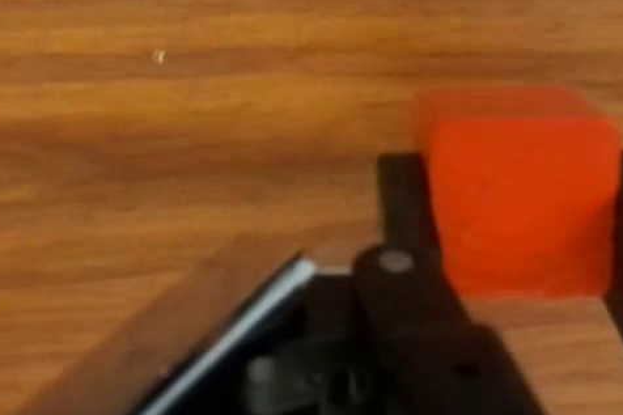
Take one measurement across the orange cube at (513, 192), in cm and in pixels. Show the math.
True size ~ 3.0 cm
Edges: (429, 192), (618, 192)
Size in pixels = 618 - 429 = 189 px
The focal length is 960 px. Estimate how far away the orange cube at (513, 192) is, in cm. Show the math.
Depth = focal length * true size / size in pixels = 960 * 3.0 / 189 = 15.2 cm
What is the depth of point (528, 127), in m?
0.154
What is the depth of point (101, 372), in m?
0.103
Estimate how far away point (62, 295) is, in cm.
21.1
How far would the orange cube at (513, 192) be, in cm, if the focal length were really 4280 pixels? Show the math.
Depth = focal length * true size / size in pixels = 4280 * 3.0 / 189 = 67.9 cm
